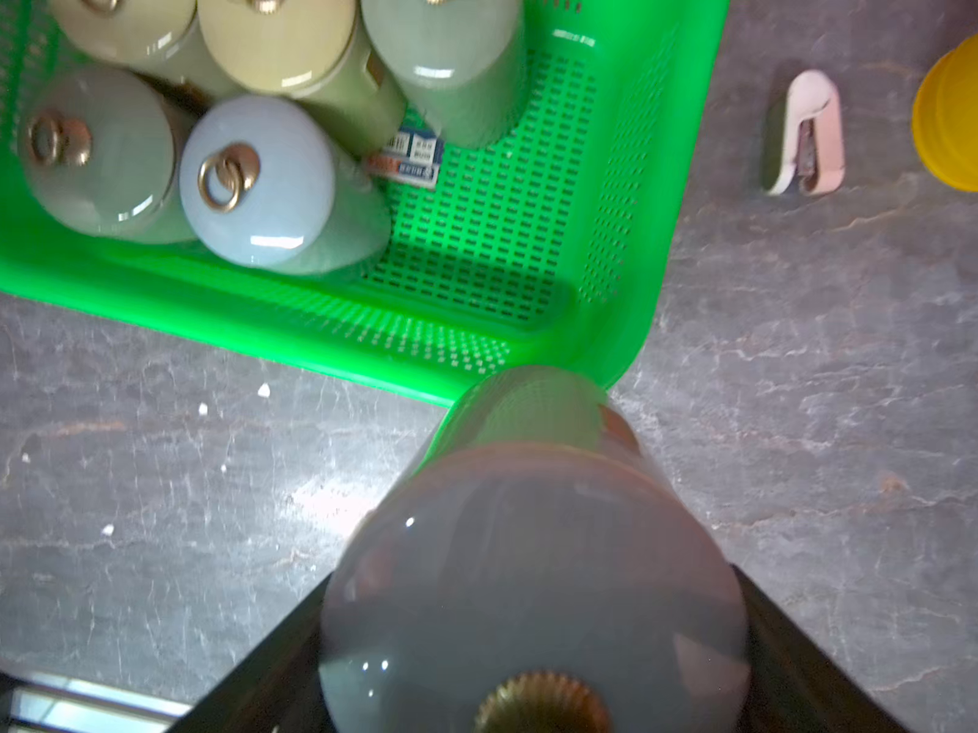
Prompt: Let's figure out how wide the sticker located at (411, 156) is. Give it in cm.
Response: 4.2

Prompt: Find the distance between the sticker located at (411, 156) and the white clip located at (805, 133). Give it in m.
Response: 0.262

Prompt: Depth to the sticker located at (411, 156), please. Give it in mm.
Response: 291

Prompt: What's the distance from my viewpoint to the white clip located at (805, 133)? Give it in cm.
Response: 26.3

